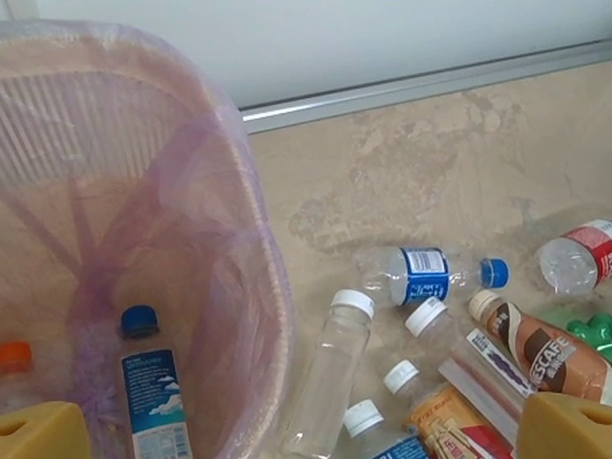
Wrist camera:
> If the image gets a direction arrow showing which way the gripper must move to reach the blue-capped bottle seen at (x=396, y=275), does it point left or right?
right
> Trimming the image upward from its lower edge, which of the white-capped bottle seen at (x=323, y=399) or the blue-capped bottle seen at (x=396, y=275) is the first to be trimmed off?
the white-capped bottle
